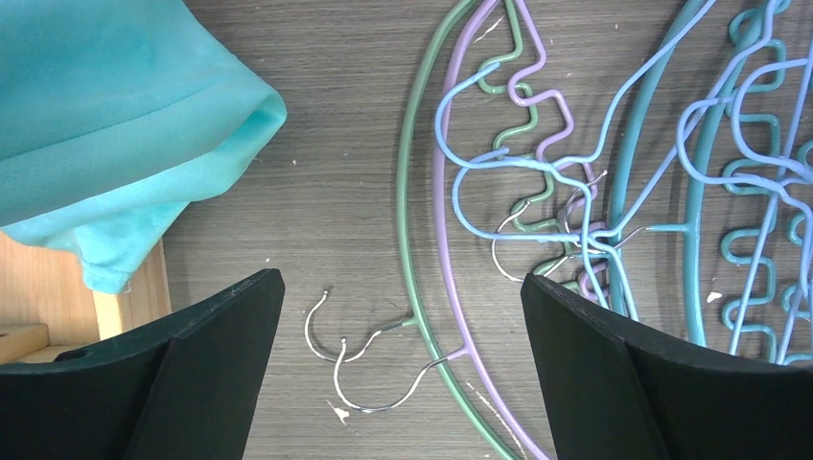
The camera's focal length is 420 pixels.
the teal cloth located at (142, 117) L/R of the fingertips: left
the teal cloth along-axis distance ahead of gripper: 0.04 m
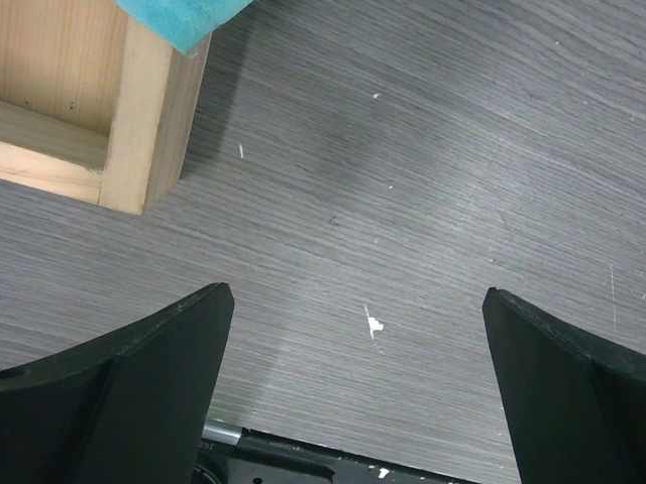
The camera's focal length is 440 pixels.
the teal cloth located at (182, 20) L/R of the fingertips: left
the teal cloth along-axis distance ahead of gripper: 0.06 m
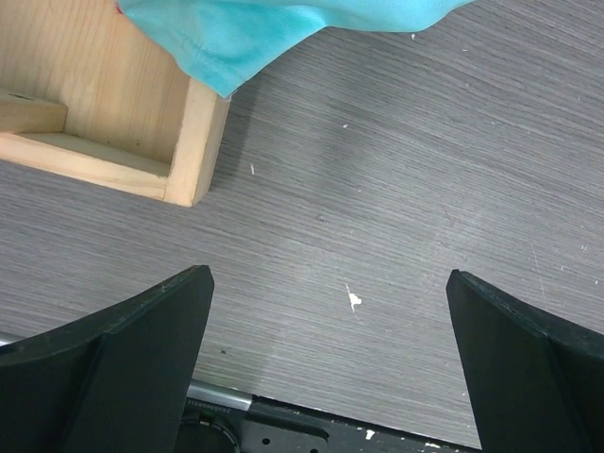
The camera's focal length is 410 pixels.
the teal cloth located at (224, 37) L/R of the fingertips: left
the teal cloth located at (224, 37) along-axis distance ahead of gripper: 0.12 m
